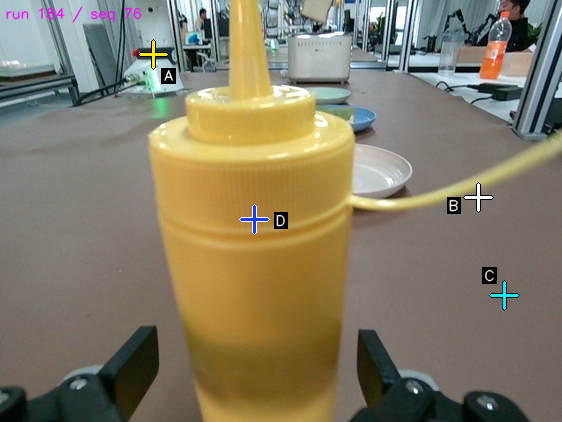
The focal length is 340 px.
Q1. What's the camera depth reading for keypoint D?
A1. It's 9.6 cm away.

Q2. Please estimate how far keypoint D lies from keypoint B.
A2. Around 41.1 cm.

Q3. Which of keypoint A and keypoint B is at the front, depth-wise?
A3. keypoint B

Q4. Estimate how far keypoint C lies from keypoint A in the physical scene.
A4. Around 120.6 cm.

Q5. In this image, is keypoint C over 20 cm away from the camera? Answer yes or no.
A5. Yes.

